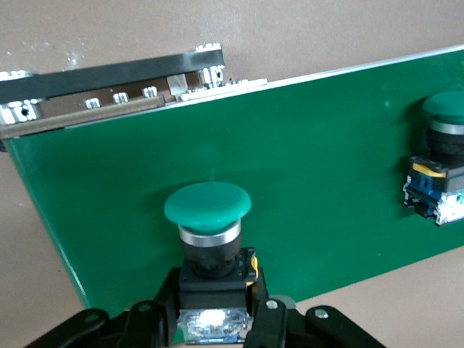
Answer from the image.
Any idea how wide the green-capped button at pixel <204, 206> is? Answer: 1.5 inches
